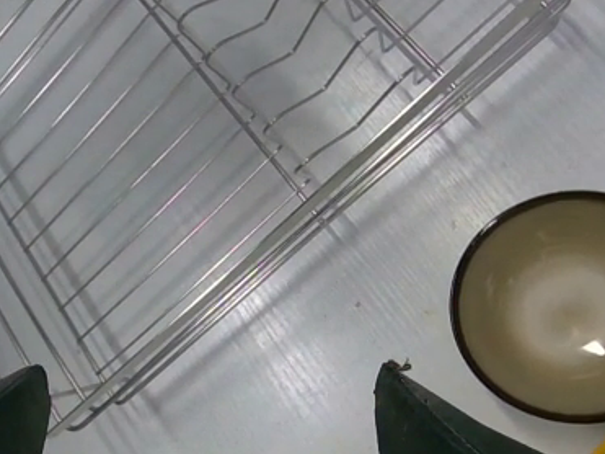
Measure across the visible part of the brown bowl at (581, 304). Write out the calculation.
True size ≈ 11.2 cm
Opposite edges: (582, 191), (582, 422)
Size in pixels = 422 - 191 = 231 px
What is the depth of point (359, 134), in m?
0.419
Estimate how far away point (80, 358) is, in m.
0.503
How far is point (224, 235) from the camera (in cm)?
45.7
